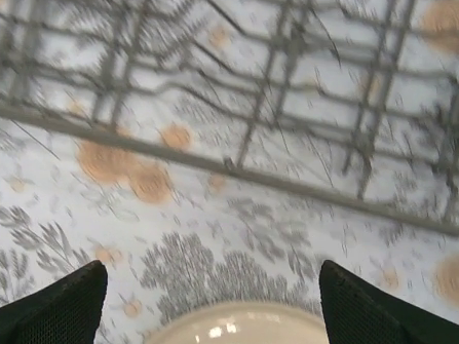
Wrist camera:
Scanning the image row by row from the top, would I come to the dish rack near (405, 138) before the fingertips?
yes
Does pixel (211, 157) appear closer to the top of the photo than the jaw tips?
yes
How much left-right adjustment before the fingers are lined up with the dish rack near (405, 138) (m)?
right 0.136
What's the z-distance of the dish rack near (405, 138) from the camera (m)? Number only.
0.286
